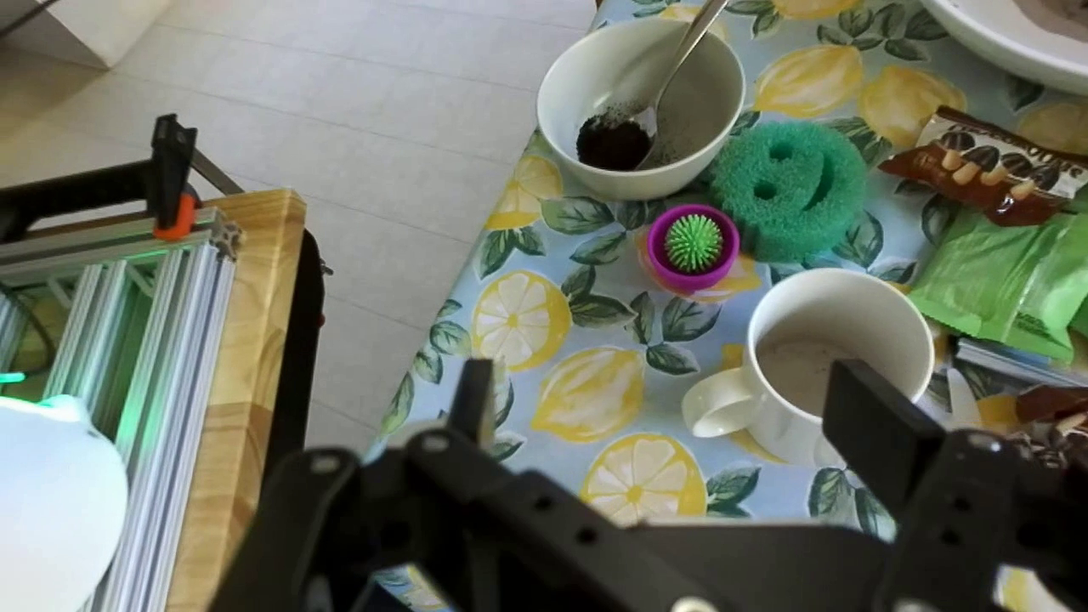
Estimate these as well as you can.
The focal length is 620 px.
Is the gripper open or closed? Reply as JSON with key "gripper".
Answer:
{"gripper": "open"}
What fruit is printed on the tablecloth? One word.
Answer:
Lemons
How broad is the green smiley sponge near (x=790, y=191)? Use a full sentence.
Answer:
The real-world width of the green smiley sponge near (x=790, y=191) is close to 9.1 centimeters.
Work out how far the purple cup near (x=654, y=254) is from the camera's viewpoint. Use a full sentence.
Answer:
The purple cup near (x=654, y=254) lies at roughly 42.2 centimeters from the camera.
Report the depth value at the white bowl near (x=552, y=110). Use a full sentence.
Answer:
Seen from the camera, the white bowl near (x=552, y=110) lies at a depth of 46.5 centimeters.
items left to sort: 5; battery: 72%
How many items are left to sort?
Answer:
5 items
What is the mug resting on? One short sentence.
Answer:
It is resting on a table covered with a patterned cloth.
